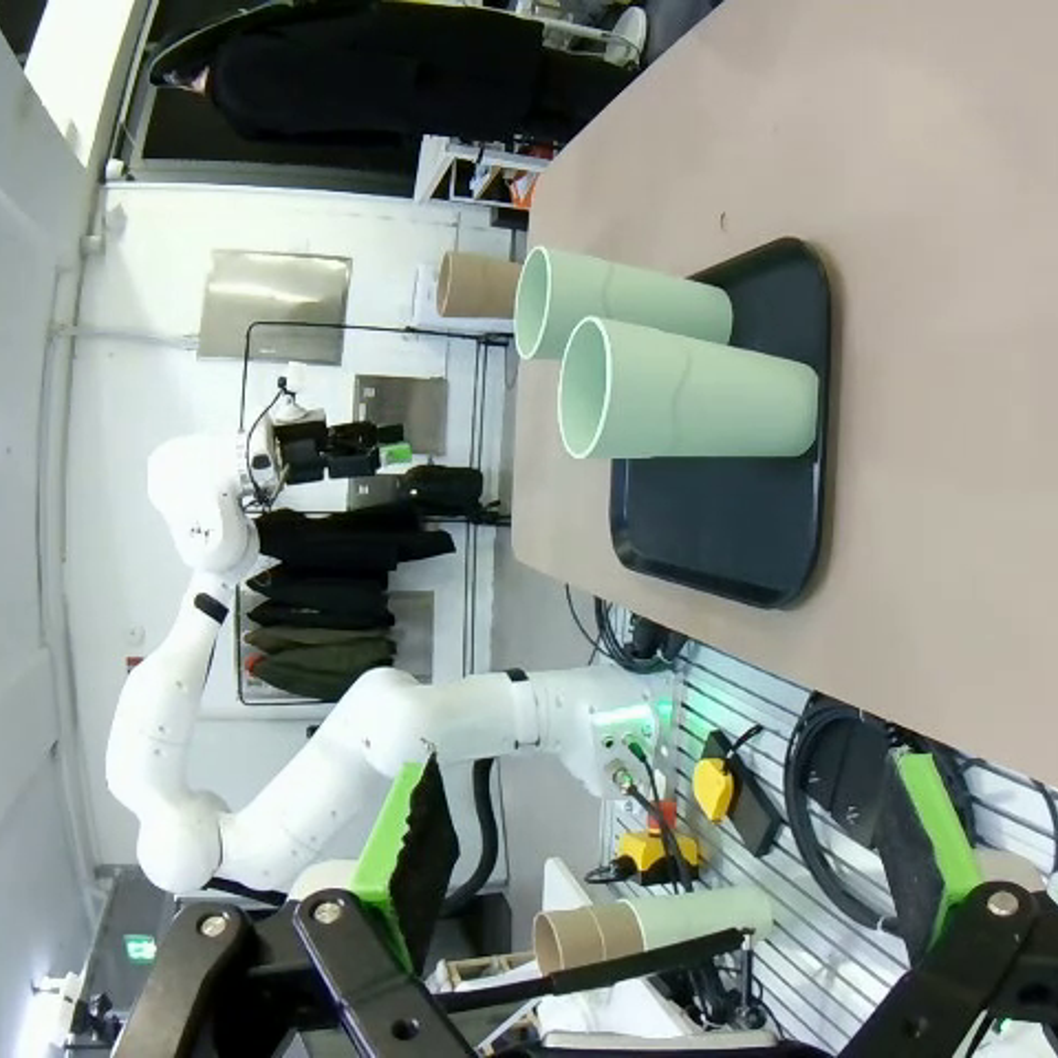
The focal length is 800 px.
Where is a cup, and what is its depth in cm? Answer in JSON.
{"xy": [565, 287], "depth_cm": 54.3}
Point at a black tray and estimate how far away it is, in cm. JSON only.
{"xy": [721, 527], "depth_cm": 63.6}
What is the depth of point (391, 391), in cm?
411.4
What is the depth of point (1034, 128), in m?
0.343
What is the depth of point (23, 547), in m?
2.920
